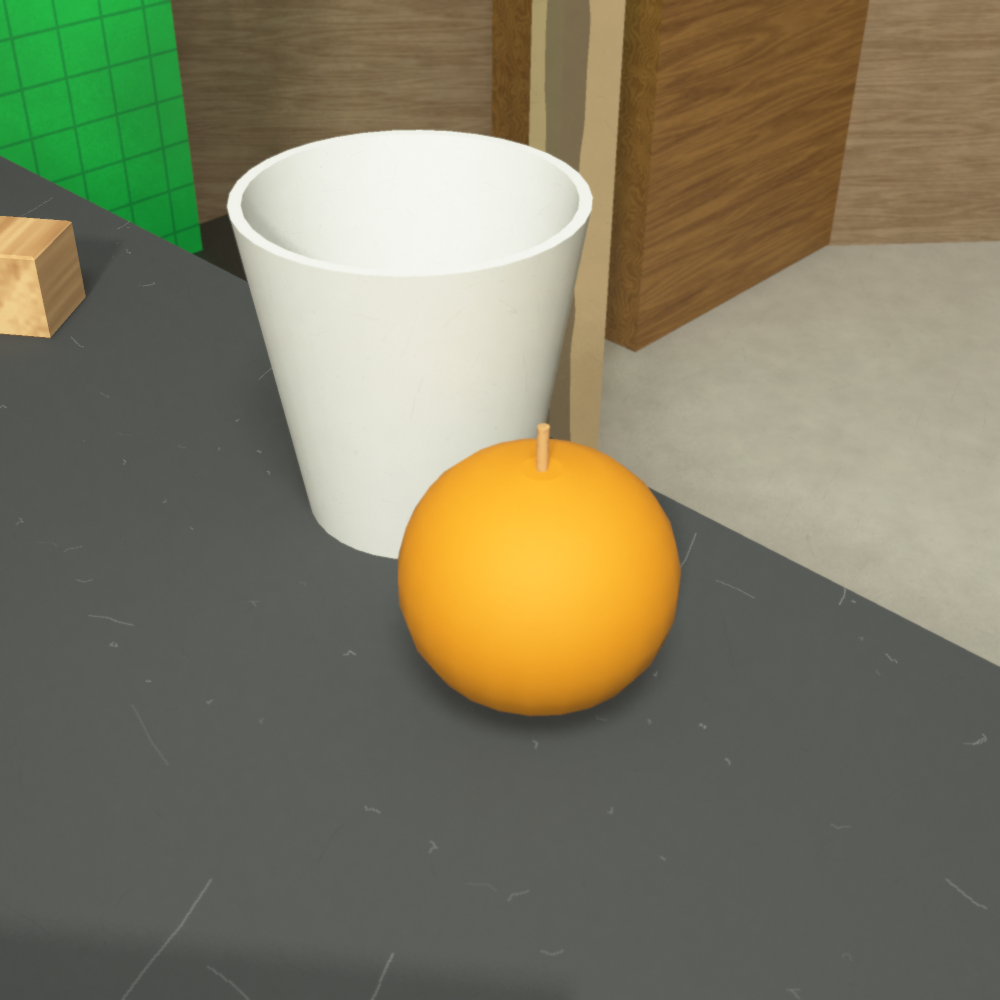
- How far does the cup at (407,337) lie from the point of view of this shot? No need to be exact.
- About 12 in
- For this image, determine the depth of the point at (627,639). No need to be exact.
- About 11 in
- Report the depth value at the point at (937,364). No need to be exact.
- About 87 in
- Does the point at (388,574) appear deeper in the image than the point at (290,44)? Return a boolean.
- False
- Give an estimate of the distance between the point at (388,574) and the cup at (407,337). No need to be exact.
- About 3 in
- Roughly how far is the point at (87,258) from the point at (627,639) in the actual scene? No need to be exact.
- About 12 in
